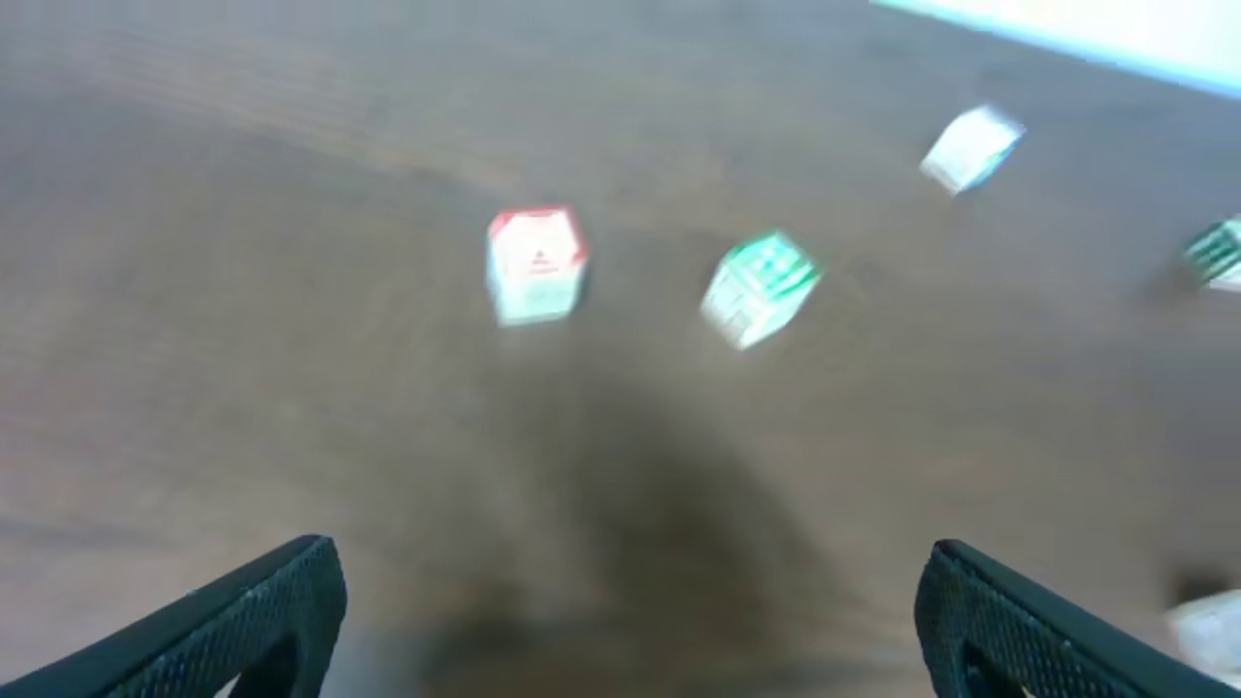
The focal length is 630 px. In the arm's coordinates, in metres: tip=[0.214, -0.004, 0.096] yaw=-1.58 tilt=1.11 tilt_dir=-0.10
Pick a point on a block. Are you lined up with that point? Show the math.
Block: pixel (536, 245)
Going straight down, the gripper lands at: (547, 688)
Gap right in the picture ≈ -0.020 m
Gap up in the picture ≈ 0.145 m
Picture right, in the arm's axes = (cos(yaw), sin(yaw)) = (cos(-1.58), sin(-1.58)) = (-0.009, -1.000)
Picture up, in the arm's axes = (-sin(yaw), cos(yaw)) = (1.000, -0.009)
Move = gap right · picture right + gap up · picture up = -0.020 · (-0.009, -1.000) + 0.145 · (1.000, -0.009) = (0.145, 0.019) m
Target = tip + move = (0.214, -0.004) + (0.145, 0.019) = (0.359, 0.015) m
Distance to move = √(0.145² + 0.019²) = 0.146 m
Lined up (within 0.02 m)? 0.146 ≥ 0.02, so no
